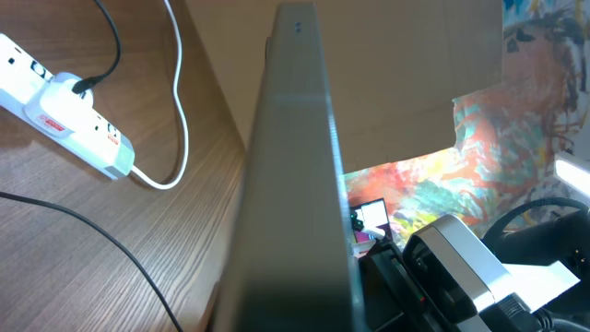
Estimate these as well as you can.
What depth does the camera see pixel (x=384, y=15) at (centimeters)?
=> about 76.7 cm
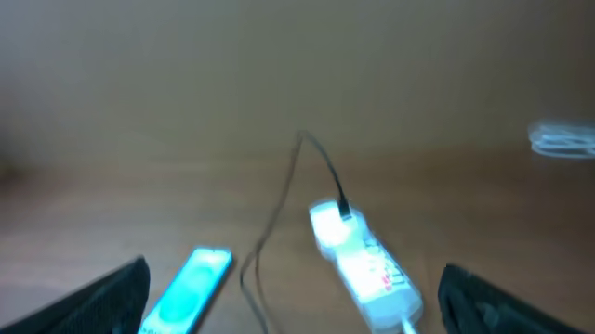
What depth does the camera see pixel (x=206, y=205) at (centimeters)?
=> about 58.4 cm
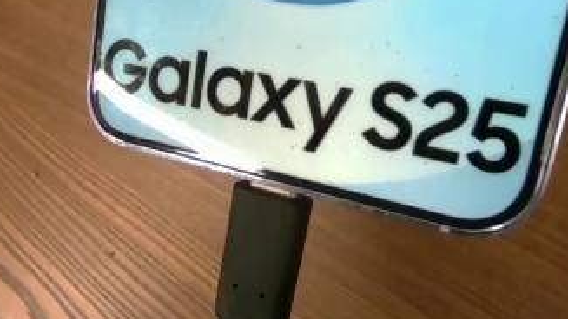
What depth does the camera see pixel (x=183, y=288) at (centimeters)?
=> about 40.2 cm
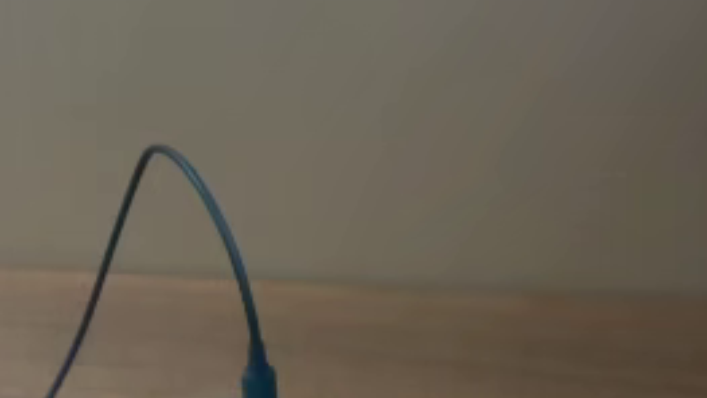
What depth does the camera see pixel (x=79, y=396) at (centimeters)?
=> about 47.1 cm
